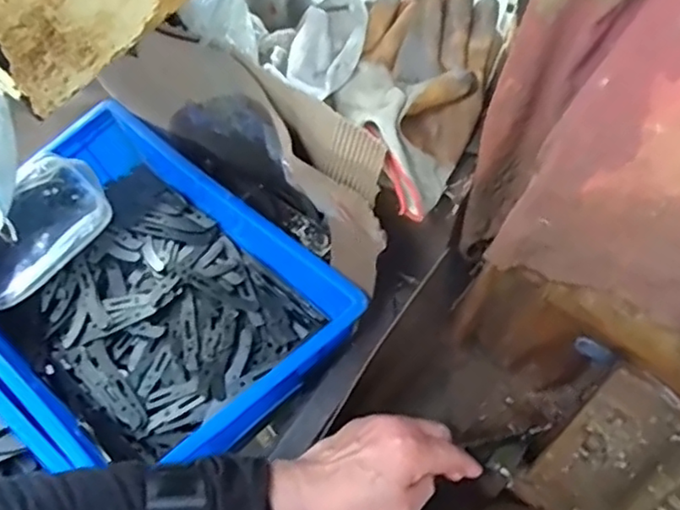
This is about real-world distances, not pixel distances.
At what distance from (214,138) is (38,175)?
0.208 meters

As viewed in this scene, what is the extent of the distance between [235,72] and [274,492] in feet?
1.155

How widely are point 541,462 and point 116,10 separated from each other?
0.502 metres

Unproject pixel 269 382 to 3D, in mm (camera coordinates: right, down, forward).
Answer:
(-66, 119, 579)

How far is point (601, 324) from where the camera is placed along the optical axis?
479 millimetres

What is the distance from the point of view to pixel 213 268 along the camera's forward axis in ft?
2.388

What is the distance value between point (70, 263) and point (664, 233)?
24.68 inches

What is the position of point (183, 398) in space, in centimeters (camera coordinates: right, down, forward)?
(-16.7, 15.3, 66.3)

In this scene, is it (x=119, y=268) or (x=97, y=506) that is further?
(x=119, y=268)

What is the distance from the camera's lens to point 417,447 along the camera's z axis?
417 mm

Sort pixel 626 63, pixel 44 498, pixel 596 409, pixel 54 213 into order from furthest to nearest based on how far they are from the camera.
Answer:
pixel 54 213, pixel 596 409, pixel 626 63, pixel 44 498

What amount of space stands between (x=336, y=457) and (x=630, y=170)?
0.266 meters

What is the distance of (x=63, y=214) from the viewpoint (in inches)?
28.74

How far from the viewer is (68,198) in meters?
0.722

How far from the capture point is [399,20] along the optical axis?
1.819 feet

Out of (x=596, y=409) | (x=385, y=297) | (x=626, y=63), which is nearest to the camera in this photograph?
(x=626, y=63)

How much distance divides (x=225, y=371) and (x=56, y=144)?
333 millimetres

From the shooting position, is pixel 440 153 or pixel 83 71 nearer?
pixel 83 71

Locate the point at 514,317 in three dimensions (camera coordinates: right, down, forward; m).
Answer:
(0.157, 0.057, 0.574)

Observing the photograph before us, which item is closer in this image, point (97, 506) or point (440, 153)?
point (97, 506)

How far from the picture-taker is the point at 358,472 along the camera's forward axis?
40.7cm

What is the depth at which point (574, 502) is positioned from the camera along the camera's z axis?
0.567 meters

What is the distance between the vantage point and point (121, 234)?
0.762 metres
